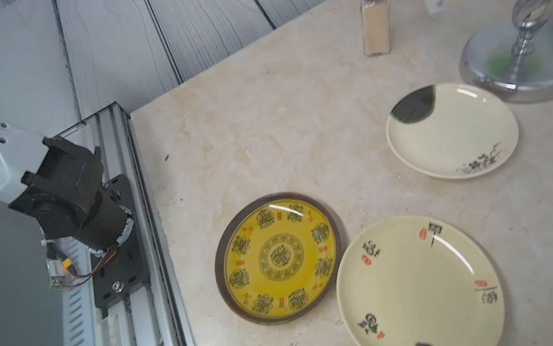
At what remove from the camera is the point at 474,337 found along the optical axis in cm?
28.0

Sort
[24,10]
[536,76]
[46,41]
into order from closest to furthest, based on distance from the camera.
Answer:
[536,76] → [24,10] → [46,41]

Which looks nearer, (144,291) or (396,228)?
(396,228)

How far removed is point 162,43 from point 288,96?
0.282m

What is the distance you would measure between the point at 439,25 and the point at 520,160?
27.0 centimetres

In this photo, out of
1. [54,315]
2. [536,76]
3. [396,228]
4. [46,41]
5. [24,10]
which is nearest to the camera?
[396,228]

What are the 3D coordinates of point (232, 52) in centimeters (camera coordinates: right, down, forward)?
(-9.3, -24.0, 69.4)

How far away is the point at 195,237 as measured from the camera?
435 millimetres

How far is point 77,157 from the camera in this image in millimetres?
379

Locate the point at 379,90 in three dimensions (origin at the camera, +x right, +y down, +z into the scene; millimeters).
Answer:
(159, -118, 485)

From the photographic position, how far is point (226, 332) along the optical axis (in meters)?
0.355

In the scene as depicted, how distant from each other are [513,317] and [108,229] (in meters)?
0.458

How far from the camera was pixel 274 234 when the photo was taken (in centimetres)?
39.8

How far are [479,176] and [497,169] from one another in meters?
0.021

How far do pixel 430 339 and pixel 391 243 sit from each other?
91 mm

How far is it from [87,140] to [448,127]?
23.52 inches

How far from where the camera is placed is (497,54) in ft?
1.418

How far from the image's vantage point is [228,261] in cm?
39.1

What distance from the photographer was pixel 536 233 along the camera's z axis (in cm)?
31.6

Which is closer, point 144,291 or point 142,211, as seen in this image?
point 144,291

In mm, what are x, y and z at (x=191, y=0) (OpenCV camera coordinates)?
(-157, -298, 606)

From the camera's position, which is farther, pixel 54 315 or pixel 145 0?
pixel 145 0

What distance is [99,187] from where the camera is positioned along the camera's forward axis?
425 mm
